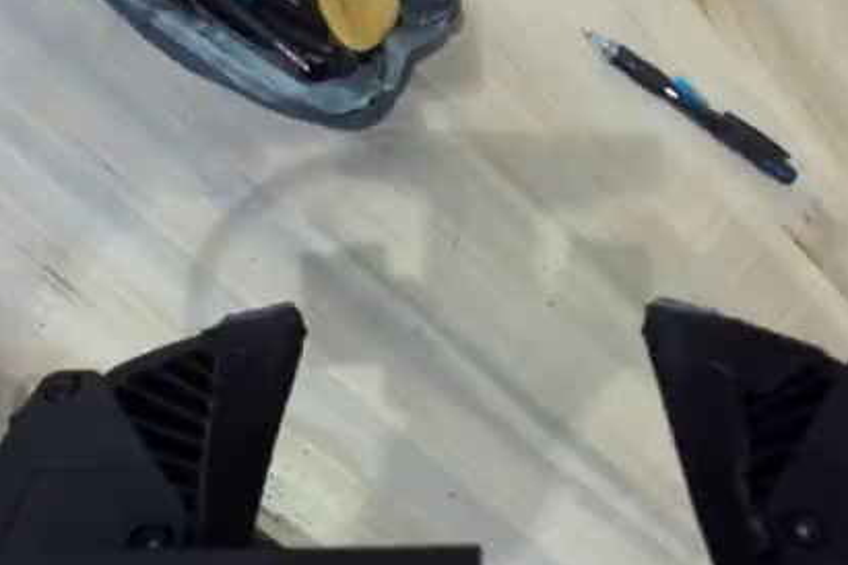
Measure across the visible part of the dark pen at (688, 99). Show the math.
Real size ~ 14.2 cm
Opposite edges: (592, 31), (797, 177)
Size in the image = sqrt((797 - 592)**2 + (177 - 31)**2) = 252 px
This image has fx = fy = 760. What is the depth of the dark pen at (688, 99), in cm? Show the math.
Distance = focal length * real size / size in the image = 760 * 14.2 / 252 = 42.8 cm
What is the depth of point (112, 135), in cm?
37.9
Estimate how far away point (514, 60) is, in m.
0.397
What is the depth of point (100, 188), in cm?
38.3
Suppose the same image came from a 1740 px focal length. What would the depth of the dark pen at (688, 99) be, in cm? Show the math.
Distance = focal length * real size / size in the image = 1740 * 14.2 / 252 = 98.0 cm
